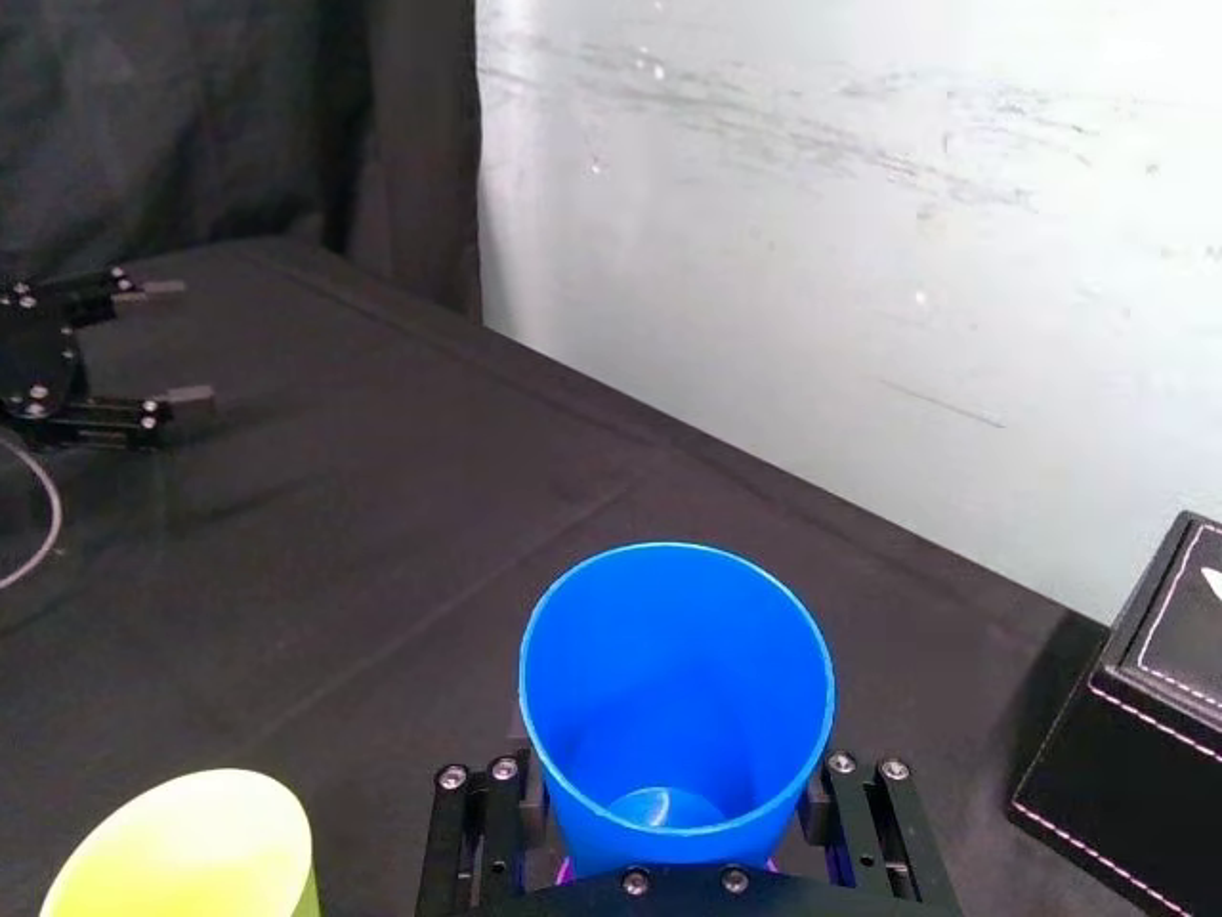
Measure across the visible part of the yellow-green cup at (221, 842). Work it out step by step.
True size ≈ 6.1 cm
Endpoints: (83, 842), (312, 842)
Size in the image = 312 - 83 = 229 px
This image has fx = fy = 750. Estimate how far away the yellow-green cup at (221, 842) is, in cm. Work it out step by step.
Depth = focal length · true size / size in the image = 750 · 6.1 / 229 = 20.0 cm
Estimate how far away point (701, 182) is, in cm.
76.6
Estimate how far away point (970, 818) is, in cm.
30.9
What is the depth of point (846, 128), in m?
0.65
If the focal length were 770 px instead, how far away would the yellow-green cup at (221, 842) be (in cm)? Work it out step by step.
Depth = focal length · true size / size in the image = 770 · 6.1 / 229 = 20.5 cm
